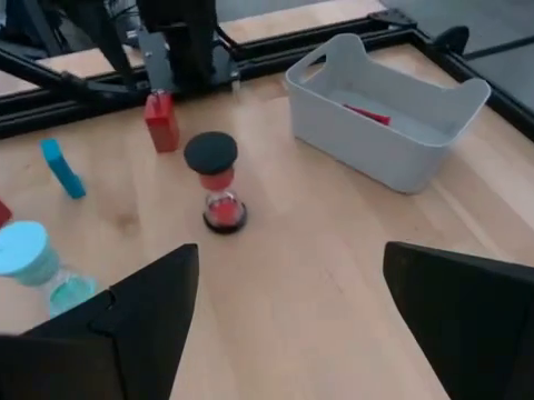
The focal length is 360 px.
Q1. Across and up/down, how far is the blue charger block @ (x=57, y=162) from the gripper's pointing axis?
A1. It's 22.1 centimeters left and 4.0 centimeters down in the gripper's frame.

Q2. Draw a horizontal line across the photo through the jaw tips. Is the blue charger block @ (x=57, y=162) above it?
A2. Yes.

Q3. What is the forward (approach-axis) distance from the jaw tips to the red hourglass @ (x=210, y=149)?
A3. About 21.0 centimeters, forward only.

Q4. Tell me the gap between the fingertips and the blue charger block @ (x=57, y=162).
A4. About 34.6 centimeters.

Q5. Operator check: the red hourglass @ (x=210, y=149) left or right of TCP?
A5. That's left.

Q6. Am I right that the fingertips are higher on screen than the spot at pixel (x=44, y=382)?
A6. Yes.

